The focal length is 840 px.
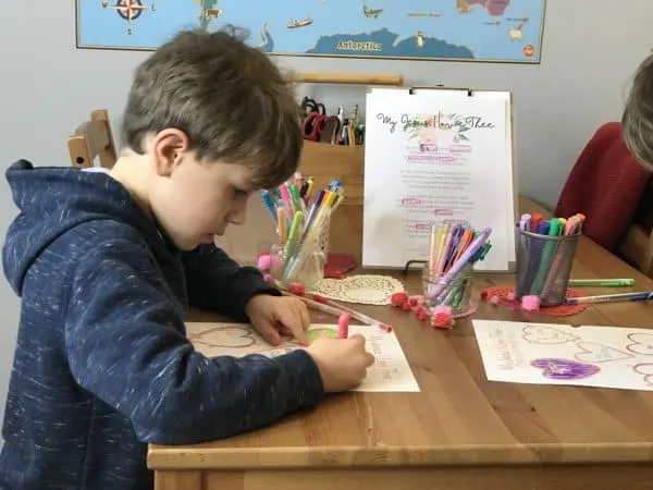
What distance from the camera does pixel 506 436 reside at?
2.67 ft

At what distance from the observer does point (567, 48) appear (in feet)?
6.34

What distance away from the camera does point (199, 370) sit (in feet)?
2.60

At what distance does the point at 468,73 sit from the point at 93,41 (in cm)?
84

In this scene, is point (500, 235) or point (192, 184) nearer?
point (192, 184)

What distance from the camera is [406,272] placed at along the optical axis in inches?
52.9

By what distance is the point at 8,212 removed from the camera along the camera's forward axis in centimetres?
193

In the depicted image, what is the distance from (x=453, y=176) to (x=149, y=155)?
596 millimetres

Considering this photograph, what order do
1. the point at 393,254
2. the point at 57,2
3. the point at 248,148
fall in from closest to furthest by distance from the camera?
the point at 248,148 < the point at 393,254 < the point at 57,2

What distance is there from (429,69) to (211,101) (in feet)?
3.58

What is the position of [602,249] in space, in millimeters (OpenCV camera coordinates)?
(504, 9, 1533)

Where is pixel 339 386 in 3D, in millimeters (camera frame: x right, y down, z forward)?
(13, 147, 877)

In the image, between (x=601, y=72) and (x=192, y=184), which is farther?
(x=601, y=72)

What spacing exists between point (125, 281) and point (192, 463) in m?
0.19

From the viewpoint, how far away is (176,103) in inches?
36.1

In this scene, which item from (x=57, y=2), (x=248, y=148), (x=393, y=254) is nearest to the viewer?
(x=248, y=148)

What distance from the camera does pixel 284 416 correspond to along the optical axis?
83 cm

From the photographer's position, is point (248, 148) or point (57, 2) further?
point (57, 2)

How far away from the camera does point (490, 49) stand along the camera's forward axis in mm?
1901

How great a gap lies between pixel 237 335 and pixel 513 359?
340 mm

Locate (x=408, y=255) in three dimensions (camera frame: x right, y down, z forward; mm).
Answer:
(133, 17, 1358)

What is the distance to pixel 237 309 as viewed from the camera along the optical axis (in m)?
1.11

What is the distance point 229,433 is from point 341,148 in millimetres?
970
